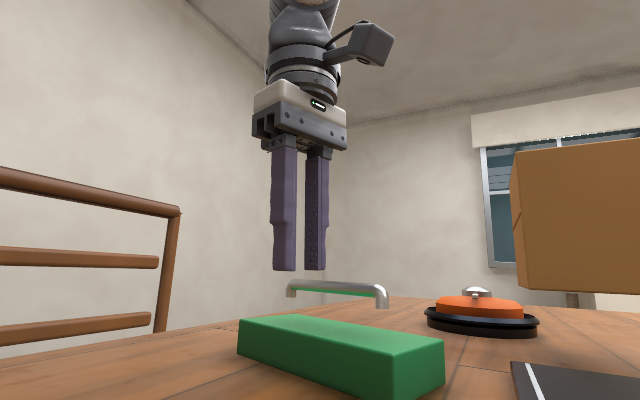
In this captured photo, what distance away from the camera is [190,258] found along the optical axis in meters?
2.299

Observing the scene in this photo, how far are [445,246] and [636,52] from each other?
2.350 metres

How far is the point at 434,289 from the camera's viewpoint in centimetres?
343.6

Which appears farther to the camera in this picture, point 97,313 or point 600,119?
point 600,119

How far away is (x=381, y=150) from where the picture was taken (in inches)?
159.29

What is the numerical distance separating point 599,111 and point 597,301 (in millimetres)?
1768

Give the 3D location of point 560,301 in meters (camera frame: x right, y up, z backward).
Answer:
(2.180, -0.920, -2.932)

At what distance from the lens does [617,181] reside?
0.898 feet

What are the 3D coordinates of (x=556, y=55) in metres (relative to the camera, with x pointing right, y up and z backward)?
(2.096, 1.280, -2.866)

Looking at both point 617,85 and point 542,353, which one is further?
point 617,85

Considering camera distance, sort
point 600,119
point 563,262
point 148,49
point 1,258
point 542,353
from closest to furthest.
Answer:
point 563,262
point 542,353
point 1,258
point 148,49
point 600,119

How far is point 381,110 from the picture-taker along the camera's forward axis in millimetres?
3950

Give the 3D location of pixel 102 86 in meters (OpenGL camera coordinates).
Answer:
(-1.237, 0.645, -1.839)

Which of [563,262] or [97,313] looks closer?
[563,262]

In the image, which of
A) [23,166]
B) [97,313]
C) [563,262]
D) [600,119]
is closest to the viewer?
[563,262]

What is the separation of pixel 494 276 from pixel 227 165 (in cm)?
276.0

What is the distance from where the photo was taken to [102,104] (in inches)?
72.15

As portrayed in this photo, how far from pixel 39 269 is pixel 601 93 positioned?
4.359 metres

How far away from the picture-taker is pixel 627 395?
19.0 centimetres

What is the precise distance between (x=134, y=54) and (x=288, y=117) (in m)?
2.270

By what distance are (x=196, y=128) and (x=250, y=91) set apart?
2.698 ft

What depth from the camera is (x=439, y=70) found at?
313.6 cm

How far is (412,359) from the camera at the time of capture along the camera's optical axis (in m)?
0.198
